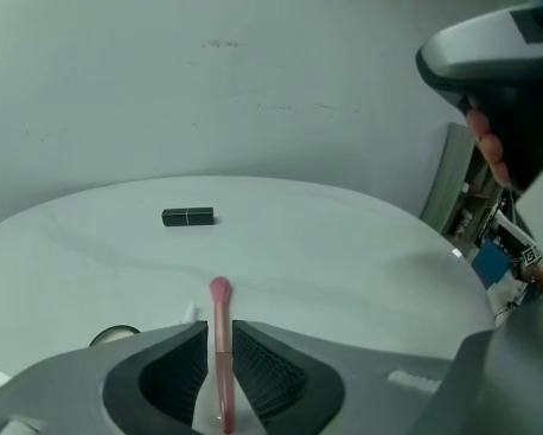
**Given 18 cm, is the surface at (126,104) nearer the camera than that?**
No

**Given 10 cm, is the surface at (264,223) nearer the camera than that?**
No

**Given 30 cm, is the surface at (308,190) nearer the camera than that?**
No

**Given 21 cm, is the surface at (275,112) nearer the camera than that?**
No

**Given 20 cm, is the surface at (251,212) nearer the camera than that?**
No

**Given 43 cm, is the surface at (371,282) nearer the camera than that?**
Yes

